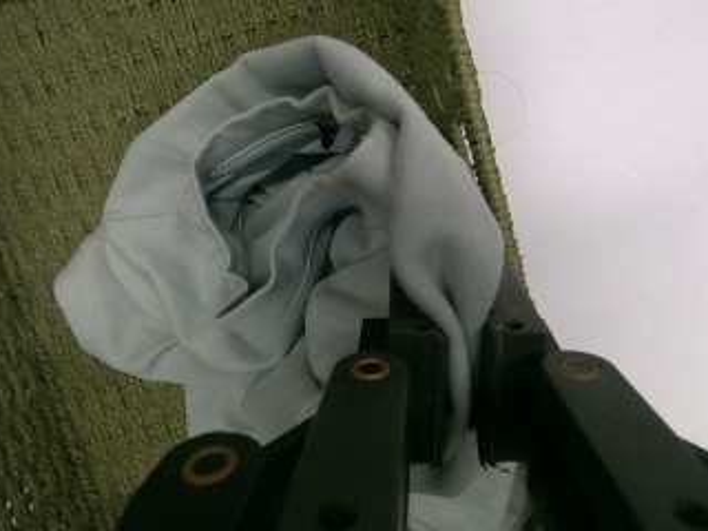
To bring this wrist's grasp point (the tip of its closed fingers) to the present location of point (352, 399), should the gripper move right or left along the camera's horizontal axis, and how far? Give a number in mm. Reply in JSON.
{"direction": "left", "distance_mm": 21}

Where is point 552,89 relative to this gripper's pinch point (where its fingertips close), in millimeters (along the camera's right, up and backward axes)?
(95, 110, -159)

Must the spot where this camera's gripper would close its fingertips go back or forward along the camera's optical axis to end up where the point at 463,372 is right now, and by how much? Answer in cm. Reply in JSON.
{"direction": "back", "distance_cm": 2.6}

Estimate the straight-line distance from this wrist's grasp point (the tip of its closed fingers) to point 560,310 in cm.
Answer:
20.4

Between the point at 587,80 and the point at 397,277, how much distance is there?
0.248m

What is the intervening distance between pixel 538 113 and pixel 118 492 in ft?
1.085

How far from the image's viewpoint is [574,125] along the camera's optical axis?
0.272 metres

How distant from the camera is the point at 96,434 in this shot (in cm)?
28.8

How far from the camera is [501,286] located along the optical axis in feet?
0.317

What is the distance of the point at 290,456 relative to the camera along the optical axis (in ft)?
0.218

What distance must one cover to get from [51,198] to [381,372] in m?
0.267

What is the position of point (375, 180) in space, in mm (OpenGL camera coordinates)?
(4, 17, -94)

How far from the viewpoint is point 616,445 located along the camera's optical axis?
53 millimetres

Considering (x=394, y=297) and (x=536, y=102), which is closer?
(x=394, y=297)

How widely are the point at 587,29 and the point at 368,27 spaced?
0.420 ft

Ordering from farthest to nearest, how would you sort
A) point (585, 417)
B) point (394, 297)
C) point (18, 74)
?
point (18, 74)
point (394, 297)
point (585, 417)

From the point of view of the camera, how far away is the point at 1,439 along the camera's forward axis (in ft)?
0.802

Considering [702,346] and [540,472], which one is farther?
[702,346]

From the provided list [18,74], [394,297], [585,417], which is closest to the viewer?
[585,417]

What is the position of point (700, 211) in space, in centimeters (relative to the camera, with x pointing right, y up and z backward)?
(21.3, 3.3, -27.6)

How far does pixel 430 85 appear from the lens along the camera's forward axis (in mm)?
225

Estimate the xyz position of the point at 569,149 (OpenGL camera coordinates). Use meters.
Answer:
(0.128, 0.069, -0.273)

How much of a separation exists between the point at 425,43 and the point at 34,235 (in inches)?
9.12

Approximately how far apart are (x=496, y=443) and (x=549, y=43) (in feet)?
0.859

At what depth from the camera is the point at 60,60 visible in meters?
0.266

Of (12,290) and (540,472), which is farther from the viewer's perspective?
(12,290)

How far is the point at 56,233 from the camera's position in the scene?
27.6 centimetres
